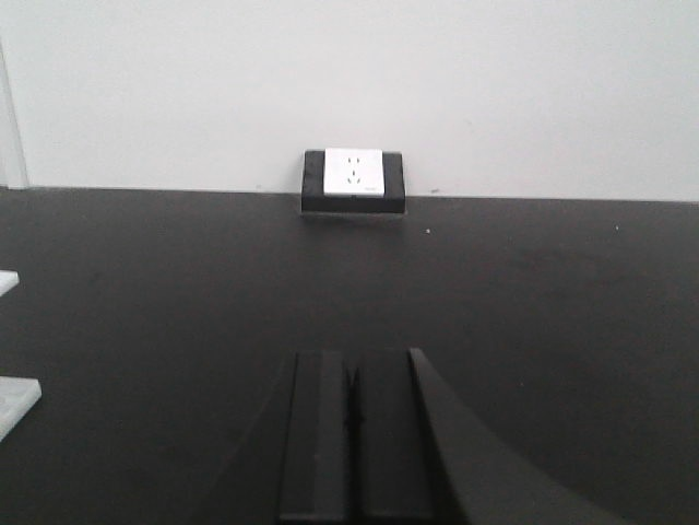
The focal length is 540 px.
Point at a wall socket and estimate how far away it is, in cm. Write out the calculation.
Position in the image: (353, 172)
Edges: (323, 172), (382, 172)
Size in the image = 382 − 323 = 59 px
Real size ≈ 8.5 cm
Depth = focal length × real size ÷ size in the image = 540 × 8.5 ÷ 59 = 77.8 cm
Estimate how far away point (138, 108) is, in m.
0.788
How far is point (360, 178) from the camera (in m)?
0.770
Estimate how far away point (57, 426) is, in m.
0.358
